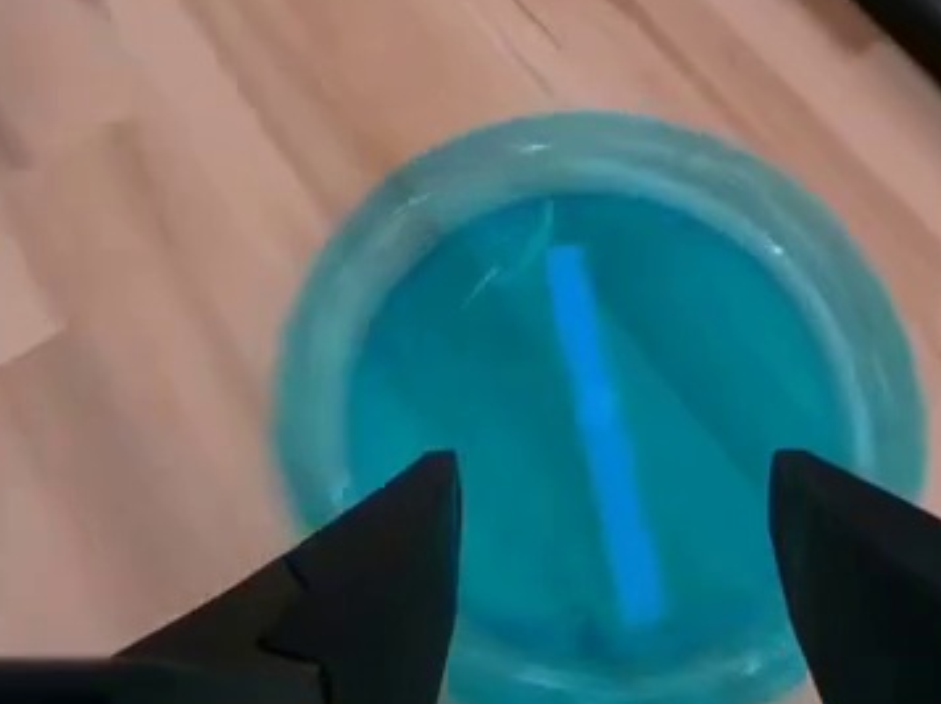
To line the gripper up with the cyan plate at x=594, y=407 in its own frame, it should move 0.1 centimetres right and 3.9 centimetres down.
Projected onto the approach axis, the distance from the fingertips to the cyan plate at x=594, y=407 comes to 10.4 centimetres.
